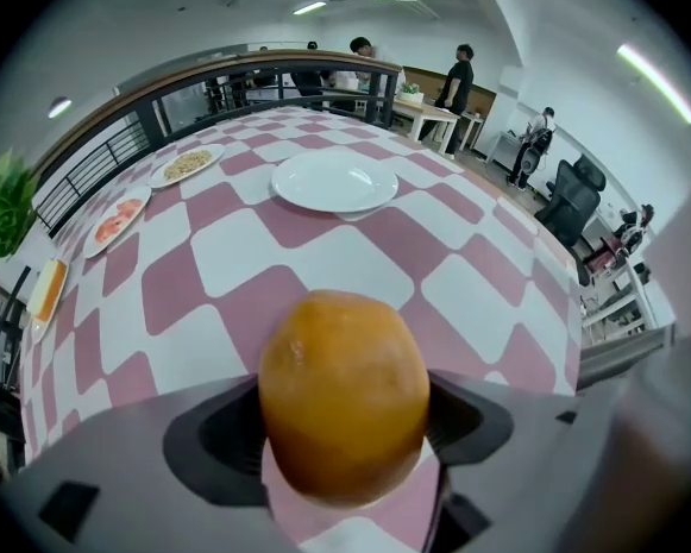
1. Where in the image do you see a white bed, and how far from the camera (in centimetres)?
no white bed visible
2. Pixel (x=421, y=303) and pixel (x=345, y=406): which is further from the camera?
pixel (x=421, y=303)
3. Do you have the food in sight?
yes
